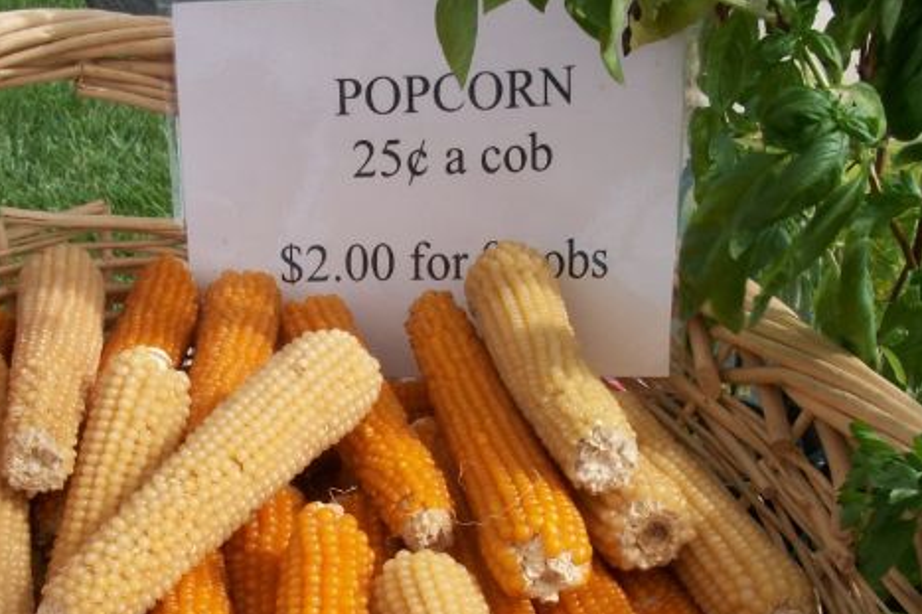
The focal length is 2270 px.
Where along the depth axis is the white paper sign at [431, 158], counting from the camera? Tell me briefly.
I'd estimate 96.0 centimeters.
